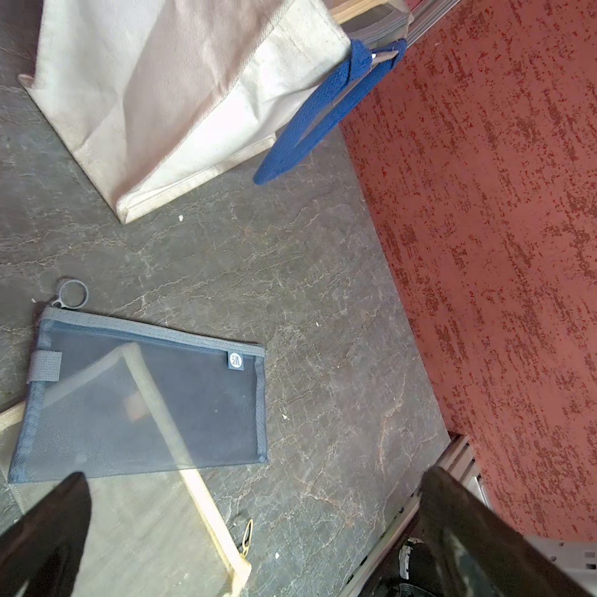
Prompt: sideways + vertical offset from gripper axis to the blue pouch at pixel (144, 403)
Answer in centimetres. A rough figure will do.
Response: Left 10 cm / down 13 cm.

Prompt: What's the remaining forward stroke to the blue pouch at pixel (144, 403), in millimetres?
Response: 162 mm.

